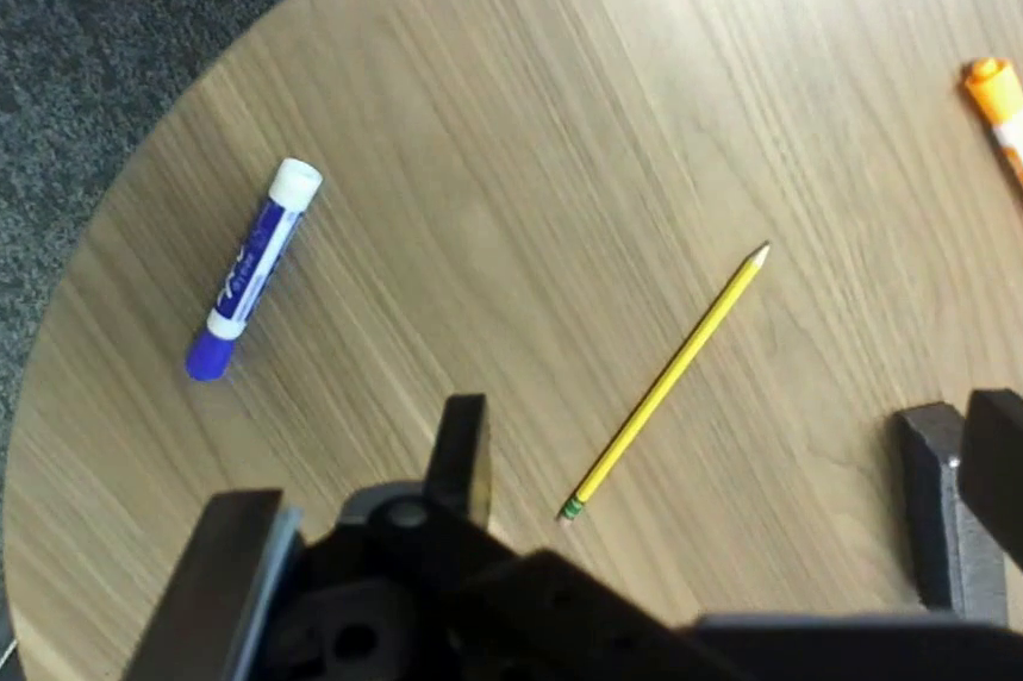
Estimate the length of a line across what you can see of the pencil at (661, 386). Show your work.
Real span ≈ 18.8 cm
Endpoints: (560, 523), (767, 244)
Span in pixels = √((767 - 560)² + (523 - 244)²) = 347 px
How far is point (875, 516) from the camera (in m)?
0.49
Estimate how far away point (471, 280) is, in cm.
42.5
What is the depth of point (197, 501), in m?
0.47
